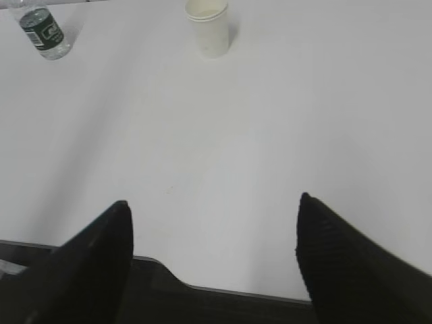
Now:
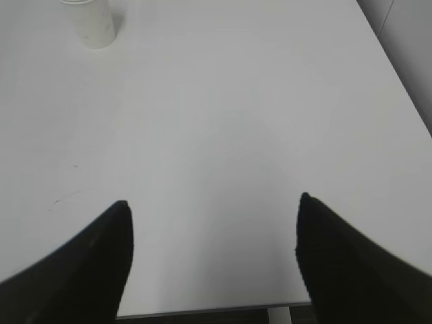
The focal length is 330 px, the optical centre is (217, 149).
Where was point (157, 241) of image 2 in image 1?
[253, 233]
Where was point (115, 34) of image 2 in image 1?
[229, 45]
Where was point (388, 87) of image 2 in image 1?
out of view
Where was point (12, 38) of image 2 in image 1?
[146, 46]
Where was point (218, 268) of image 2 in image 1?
hidden
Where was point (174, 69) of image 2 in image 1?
[279, 79]
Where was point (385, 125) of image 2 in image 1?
out of view
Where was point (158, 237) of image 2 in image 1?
[255, 229]
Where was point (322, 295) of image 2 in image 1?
on the gripper
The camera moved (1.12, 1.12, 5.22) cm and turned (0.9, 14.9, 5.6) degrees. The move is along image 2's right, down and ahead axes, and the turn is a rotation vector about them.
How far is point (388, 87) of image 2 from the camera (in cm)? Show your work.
Same point in image 1: out of view, so can't triangulate
Depth by eye ≈ 45.6 cm
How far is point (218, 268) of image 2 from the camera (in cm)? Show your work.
Same point in image 1: hidden, so can't triangulate
Depth by eye ≈ 32.2 cm
